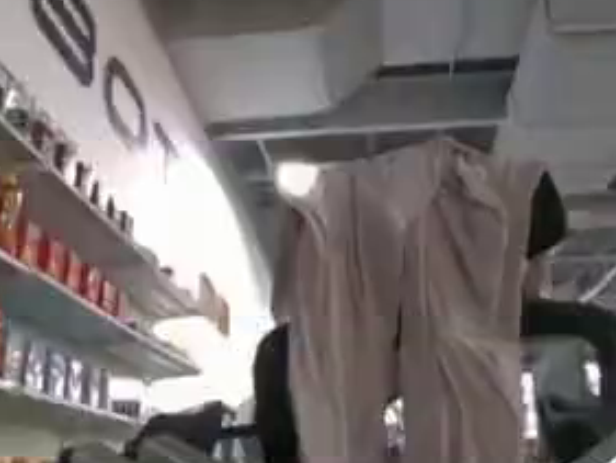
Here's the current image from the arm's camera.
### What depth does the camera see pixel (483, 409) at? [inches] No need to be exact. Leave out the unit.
27

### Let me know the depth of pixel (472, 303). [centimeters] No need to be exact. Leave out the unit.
73

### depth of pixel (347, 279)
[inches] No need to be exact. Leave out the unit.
30

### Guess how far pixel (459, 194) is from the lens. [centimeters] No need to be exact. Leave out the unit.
77

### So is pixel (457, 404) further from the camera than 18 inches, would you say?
Yes.

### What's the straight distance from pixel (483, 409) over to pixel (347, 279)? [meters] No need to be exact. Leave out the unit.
0.19

